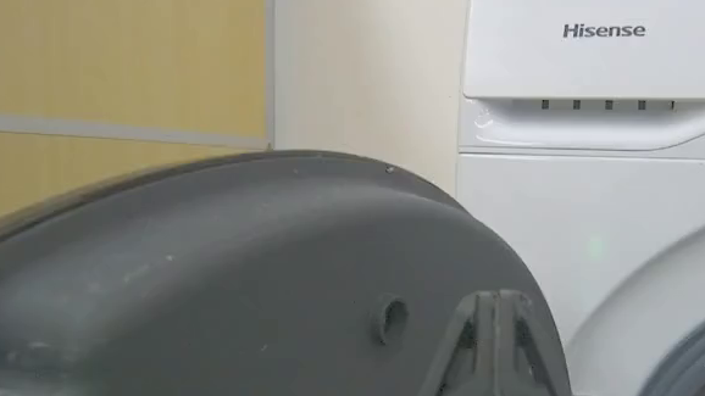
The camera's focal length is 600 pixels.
The estimated depth of the point at x=255, y=141 from the camera is 1109 mm.
The point at x=621, y=316 and the point at x=123, y=245 are 335 mm apart.
The image puts the point at x=126, y=135 at a depth of 888 mm.
Checking the point at x=123, y=245 against the point at x=621, y=316, the one with less depth is the point at x=123, y=245.
The image puts the point at x=178, y=228 at a depth of 186 mm.
The estimated depth of the point at x=321, y=111 from the camera is 1112 mm.
